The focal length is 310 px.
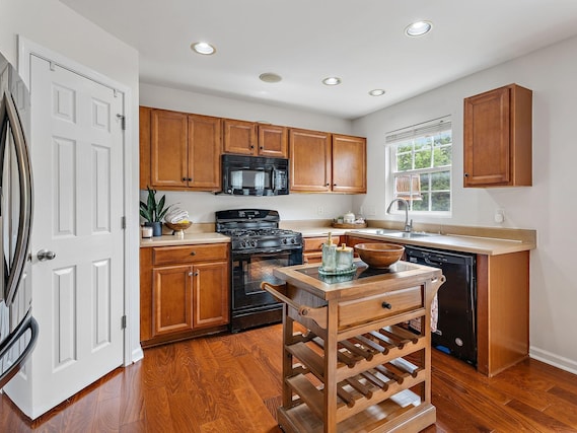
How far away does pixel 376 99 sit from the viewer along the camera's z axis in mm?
3564

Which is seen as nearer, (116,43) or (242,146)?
(116,43)

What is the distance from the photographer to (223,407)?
1.87 m

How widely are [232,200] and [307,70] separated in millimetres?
1607

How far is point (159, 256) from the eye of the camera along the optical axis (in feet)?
8.63

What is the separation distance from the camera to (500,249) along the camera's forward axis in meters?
2.19

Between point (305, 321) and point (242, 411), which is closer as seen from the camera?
point (305, 321)

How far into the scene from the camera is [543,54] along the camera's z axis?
2.36 m

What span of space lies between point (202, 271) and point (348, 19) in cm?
228

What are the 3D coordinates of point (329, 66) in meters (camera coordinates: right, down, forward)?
(0.36, -1.33, 2.73)

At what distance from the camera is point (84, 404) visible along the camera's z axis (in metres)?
1.90

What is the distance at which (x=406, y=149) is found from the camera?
367 centimetres

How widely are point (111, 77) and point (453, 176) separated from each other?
3100 mm

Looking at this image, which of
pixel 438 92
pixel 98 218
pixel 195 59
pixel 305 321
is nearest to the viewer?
pixel 305 321

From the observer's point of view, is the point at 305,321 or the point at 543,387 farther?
the point at 543,387

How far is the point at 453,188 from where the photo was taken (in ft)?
10.1

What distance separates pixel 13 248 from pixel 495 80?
3406 millimetres

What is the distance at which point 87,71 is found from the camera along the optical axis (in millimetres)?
2032

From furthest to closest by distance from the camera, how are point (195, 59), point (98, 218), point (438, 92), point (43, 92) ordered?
point (438, 92) > point (195, 59) > point (98, 218) > point (43, 92)

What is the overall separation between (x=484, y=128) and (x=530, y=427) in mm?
2042

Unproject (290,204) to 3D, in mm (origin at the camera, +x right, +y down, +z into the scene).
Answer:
(28, -157, 3988)

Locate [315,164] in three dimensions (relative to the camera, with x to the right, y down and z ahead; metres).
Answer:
(0.34, -0.63, 3.76)

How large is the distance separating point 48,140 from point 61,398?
1552 millimetres
